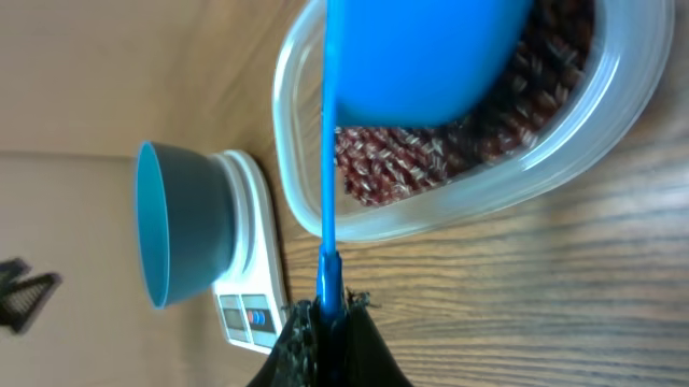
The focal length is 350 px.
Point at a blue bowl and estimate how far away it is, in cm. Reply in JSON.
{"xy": [185, 225], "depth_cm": 29.0}
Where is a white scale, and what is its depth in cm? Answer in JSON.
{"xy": [250, 288], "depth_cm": 35.7}
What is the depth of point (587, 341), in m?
0.15
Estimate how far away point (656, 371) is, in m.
0.13
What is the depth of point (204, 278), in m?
0.33
